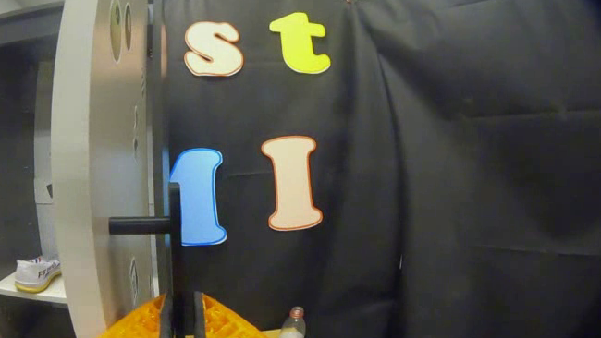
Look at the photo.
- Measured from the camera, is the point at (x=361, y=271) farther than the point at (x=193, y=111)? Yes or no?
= yes
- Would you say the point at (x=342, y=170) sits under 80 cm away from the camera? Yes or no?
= yes
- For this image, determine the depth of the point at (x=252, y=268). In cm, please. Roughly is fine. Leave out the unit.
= 29
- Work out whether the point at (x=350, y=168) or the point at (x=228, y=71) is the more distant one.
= point at (x=350, y=168)
